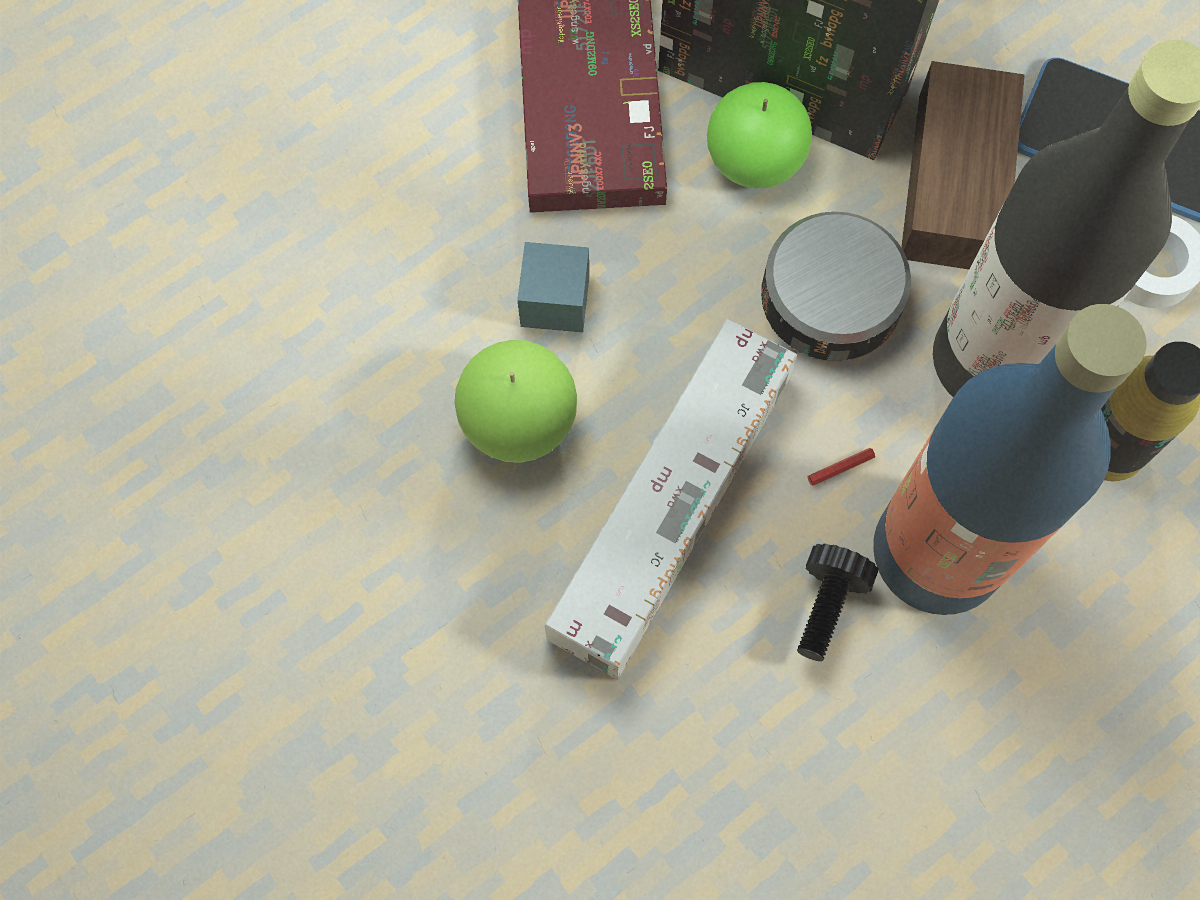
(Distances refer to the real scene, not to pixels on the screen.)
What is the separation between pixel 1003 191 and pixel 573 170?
0.256m

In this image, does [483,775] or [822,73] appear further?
[822,73]

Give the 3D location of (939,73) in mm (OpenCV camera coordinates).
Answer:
(207, -229, 918)

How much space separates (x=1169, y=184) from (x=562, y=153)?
374mm

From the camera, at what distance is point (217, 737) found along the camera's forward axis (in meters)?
0.825

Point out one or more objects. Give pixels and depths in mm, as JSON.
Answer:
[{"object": "can", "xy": [835, 286], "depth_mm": 875}]

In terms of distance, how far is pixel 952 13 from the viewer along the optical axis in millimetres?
977

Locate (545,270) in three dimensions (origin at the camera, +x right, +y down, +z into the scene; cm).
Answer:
(-3.2, -10.4, 87.5)

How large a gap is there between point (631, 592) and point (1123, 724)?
11.04 inches

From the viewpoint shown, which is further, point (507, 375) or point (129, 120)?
point (129, 120)

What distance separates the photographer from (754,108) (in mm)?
887

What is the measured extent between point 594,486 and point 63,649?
12.25 inches

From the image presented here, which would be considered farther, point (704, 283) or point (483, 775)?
point (704, 283)

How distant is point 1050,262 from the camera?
0.712m

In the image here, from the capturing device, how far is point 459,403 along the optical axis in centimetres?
83.9

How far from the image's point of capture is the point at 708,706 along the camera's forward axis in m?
0.830

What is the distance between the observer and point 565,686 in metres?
0.834

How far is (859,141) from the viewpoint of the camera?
3.049 ft
